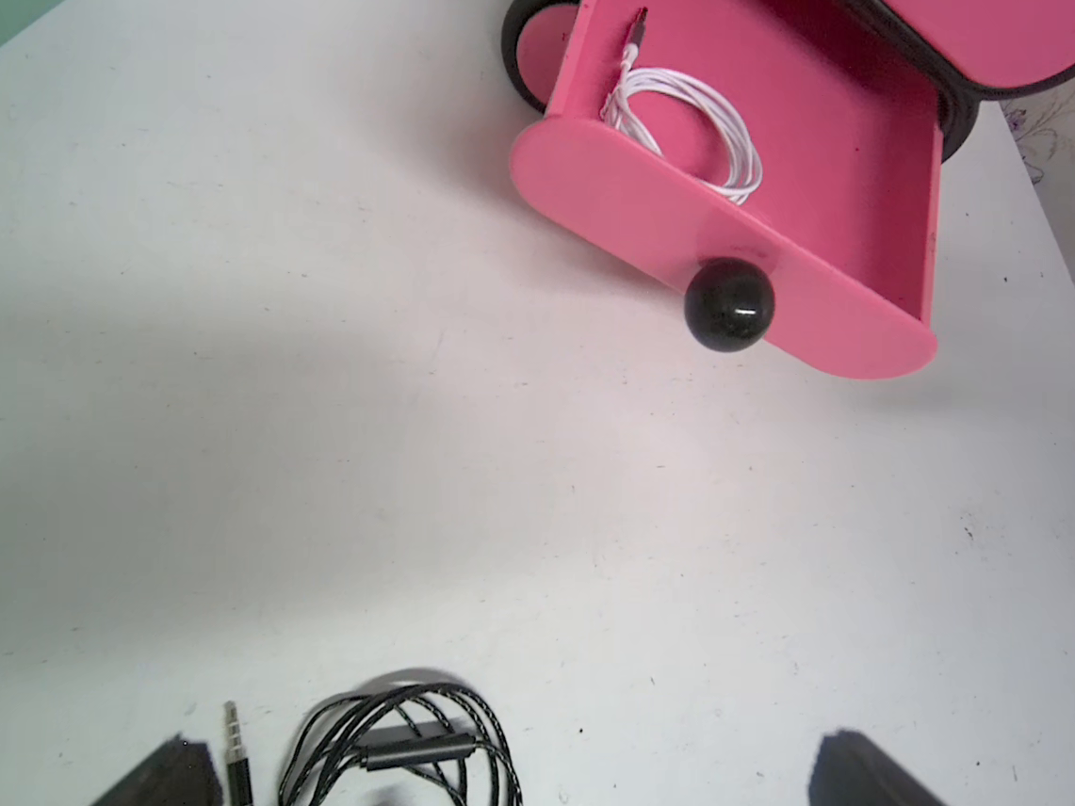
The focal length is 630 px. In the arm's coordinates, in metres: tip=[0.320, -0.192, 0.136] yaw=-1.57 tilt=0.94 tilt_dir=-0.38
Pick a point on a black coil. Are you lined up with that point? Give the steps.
Black coil: at (416, 749)
Going straight down, the gripper lands at: (342, 720)
Gap right in the picture ≈ 0.024 m
Gap up in the picture ≈ -0.009 m
Picture right, in the arm's axes = (cos(yaw), sin(yaw)) = (cos(-1.57), sin(-1.57)) = (0.001, -1.000)
Picture up, in the arm's axes = (-sin(yaw), cos(yaw)) = (1.000, 0.001)
Move = gap right · picture right + gap up · picture up = 0.024 · (0.001, -1.000) + (-0.009) · (1.000, 0.001) = (-0.009, -0.024) m
Target = tip + move = (0.320, -0.192) + (-0.009, -0.024) = (0.311, -0.216) m
Length of the move = √((-0.009)² + (-0.024)²) = 0.026 m
Lined up (within 0.02 m)? 0.026 ≥ 0.02, so no
